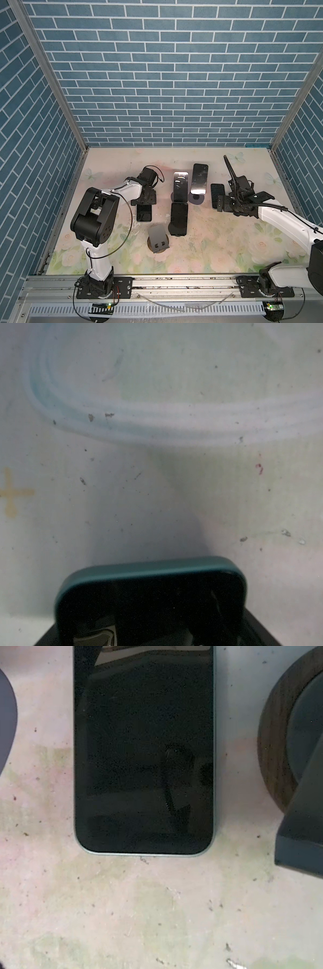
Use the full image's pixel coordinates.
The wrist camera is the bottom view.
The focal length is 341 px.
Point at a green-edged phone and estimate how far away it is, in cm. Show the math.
Location: (143, 693)
Opposite edges: (74, 692), (214, 692)
Size in the image = 214 - 74 = 140 px
True size ≈ 7.0 cm
Distance = focal length * true size / size in the image = 341 * 7.0 / 140 = 17.1 cm
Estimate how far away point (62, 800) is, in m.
0.181
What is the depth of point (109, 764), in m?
0.171
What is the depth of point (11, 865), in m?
0.184
